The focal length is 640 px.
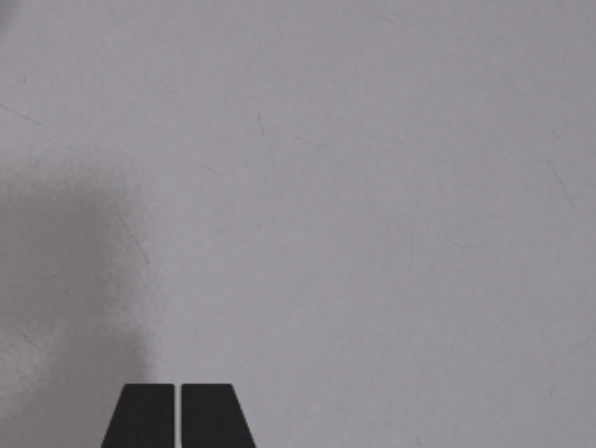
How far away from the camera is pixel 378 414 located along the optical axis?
7.52 inches

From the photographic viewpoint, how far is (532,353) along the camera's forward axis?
0.20m

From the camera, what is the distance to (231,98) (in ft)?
0.74

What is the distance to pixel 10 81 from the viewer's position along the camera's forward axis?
0.712ft

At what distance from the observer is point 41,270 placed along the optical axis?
192 millimetres

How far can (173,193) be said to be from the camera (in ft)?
0.68

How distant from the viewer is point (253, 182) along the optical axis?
21.4 cm

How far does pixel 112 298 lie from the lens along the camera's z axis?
192 millimetres

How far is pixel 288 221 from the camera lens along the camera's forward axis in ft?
0.69
